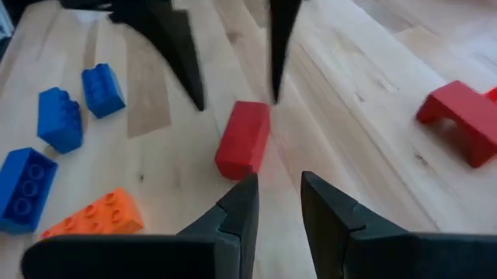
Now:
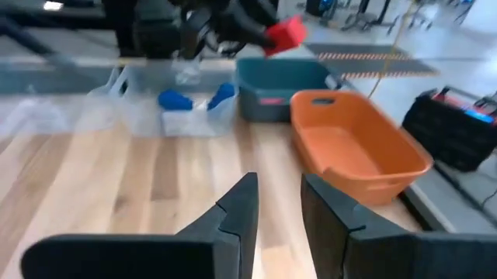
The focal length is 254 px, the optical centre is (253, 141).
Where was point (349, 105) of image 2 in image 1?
out of view
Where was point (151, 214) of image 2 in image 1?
[267, 36]
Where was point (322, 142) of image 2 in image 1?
out of view
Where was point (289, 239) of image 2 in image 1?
[419, 21]
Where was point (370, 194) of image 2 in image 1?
out of view
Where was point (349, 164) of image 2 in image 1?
out of view
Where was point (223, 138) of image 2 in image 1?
out of view
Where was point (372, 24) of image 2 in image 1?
out of view
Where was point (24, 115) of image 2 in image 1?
out of view
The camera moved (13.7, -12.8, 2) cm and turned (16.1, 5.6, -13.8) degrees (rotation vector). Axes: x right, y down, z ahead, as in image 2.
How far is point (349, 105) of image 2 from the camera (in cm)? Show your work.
In image 1: out of view, so can't triangulate
Estimated depth ≈ 46.8 cm
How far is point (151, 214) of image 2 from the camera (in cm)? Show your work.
In image 1: (267, 36)
Lens distortion: small
Without the rotation = (267, 36) rotated by (-16.1, -5.6, 13.8) degrees = (257, 115)
Shift in x = 257 - 151 = 106 px
Pixels from centre = 257 - 253 = 4 px
Depth = (focal length * move right - pixels from centre * move ahead) / shift = (254 * 13.7 - 4 * 2) / 106 = (3479.8 - 8) / 106 = 3471.8 / 106 = 32.8 cm
